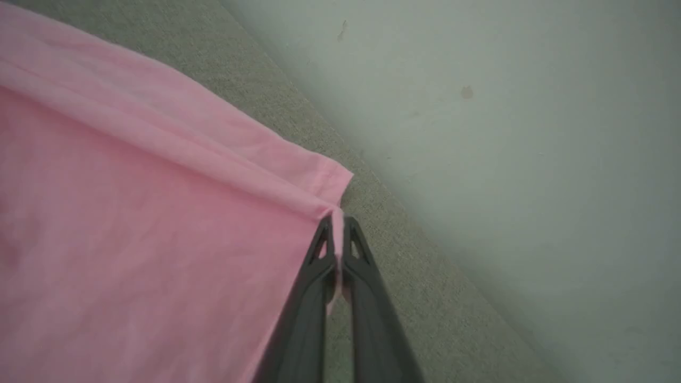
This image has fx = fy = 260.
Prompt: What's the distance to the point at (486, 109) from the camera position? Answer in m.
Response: 0.210 m

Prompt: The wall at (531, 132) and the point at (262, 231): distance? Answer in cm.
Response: 21.6 cm

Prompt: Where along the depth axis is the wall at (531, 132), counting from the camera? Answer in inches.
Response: 7.8 in

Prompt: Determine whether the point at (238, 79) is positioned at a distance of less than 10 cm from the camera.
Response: No

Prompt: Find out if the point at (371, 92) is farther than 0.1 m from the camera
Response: Yes

